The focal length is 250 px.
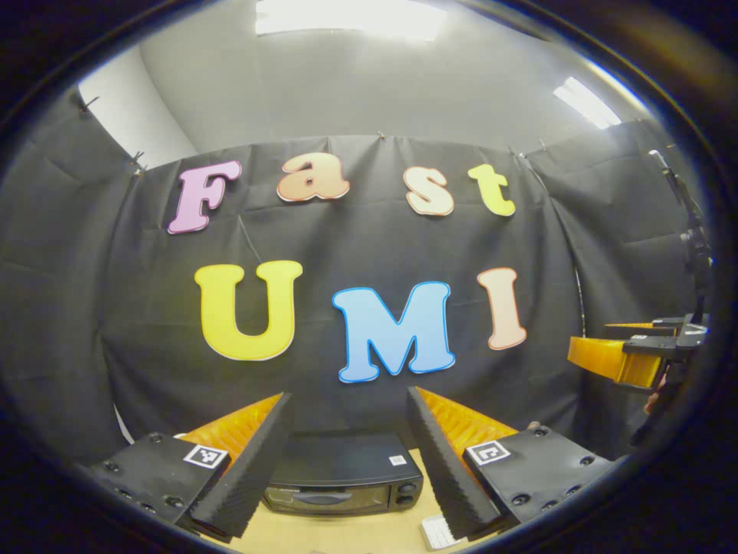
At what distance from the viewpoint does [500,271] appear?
2.697ft

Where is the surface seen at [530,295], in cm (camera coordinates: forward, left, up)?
(83.6, -65.3, -7.9)

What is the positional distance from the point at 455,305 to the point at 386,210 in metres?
0.427

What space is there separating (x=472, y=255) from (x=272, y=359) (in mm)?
774

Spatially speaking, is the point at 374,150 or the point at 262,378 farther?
the point at 374,150

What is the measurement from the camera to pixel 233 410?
584 mm

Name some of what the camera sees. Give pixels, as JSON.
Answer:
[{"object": "black electric oven", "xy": [344, 481]}]

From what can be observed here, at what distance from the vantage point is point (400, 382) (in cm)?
68.9

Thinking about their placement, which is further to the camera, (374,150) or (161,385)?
(374,150)

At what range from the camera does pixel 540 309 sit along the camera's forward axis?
812 mm

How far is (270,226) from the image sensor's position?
73.7 centimetres

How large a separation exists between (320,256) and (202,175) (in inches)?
25.45

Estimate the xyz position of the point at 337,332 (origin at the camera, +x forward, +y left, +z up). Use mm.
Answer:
(696, 91, -182)

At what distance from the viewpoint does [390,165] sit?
866 millimetres

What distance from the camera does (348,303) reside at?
71.4 cm

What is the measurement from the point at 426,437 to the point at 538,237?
45.15 inches

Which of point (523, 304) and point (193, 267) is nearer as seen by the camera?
point (193, 267)

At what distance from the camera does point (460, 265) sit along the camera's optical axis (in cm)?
81.3
